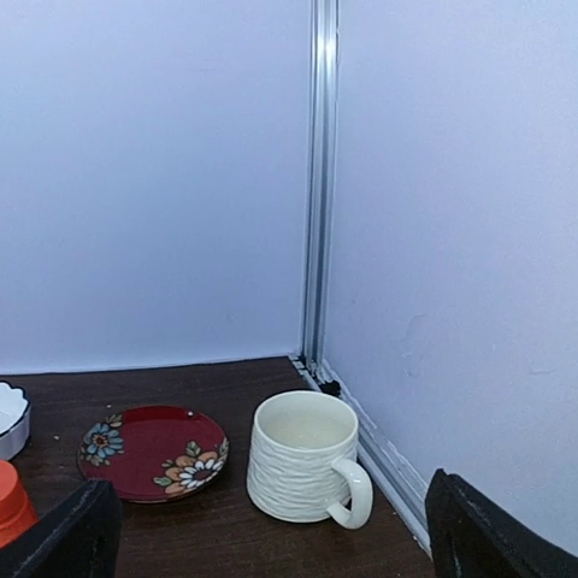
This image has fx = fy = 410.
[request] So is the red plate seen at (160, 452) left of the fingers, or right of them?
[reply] Left
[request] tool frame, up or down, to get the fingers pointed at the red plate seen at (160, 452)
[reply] Down
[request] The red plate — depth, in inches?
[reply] 15.5 inches
